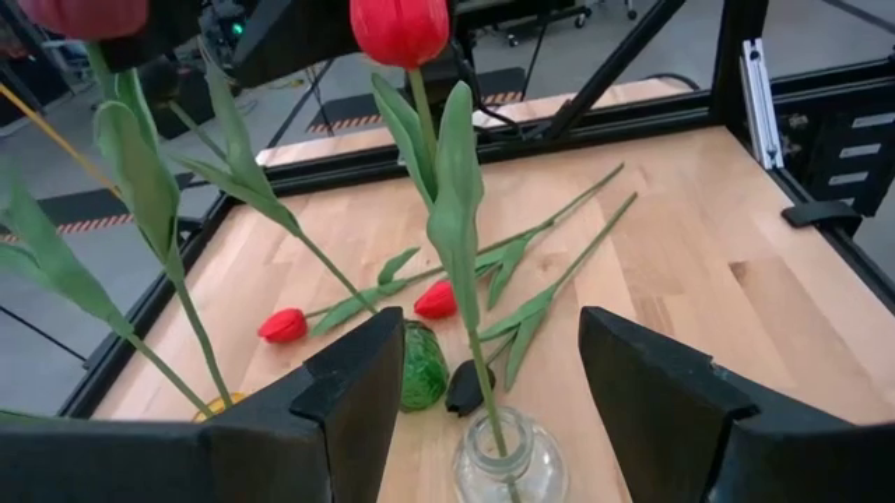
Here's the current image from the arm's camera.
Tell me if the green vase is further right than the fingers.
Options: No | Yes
No
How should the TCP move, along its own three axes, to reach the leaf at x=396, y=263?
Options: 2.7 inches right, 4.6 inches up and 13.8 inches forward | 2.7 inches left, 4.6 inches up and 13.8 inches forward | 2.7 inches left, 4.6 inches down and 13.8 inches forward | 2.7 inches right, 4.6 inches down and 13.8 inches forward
2.7 inches left, 4.6 inches down and 13.8 inches forward
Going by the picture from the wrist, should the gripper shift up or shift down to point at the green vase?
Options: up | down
down
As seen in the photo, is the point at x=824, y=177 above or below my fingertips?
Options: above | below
above
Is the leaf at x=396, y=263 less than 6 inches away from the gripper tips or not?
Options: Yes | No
No
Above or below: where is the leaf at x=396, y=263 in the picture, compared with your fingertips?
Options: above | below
above
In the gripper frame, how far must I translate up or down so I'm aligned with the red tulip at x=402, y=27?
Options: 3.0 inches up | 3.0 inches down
3.0 inches up
